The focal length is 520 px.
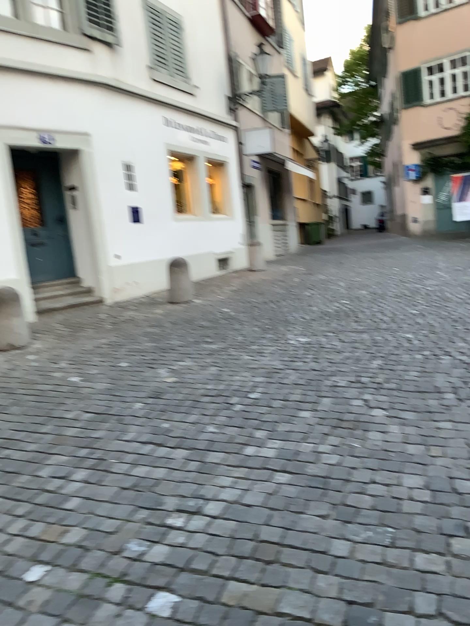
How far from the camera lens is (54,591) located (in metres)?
1.87

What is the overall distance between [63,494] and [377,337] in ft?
10.4

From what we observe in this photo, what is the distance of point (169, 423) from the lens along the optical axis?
130 inches

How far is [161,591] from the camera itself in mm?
1808

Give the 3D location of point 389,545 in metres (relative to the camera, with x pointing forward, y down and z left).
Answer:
(1.98, 0.91, -0.59)

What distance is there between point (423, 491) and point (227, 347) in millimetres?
2835

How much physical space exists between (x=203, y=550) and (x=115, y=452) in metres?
1.06

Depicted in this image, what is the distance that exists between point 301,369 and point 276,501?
1.87 metres

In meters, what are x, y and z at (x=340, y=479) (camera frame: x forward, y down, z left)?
(2.46, 0.82, -0.50)

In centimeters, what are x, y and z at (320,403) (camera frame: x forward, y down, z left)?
(343, 64, -57)

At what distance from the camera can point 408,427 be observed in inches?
117

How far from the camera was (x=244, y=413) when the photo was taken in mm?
3375

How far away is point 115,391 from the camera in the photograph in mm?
3967

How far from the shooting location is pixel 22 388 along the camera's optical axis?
163 inches

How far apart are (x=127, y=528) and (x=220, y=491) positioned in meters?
0.45

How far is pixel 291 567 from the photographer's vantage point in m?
1.90

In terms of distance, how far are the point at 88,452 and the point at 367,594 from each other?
5.80 ft

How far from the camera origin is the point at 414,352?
4.32 metres
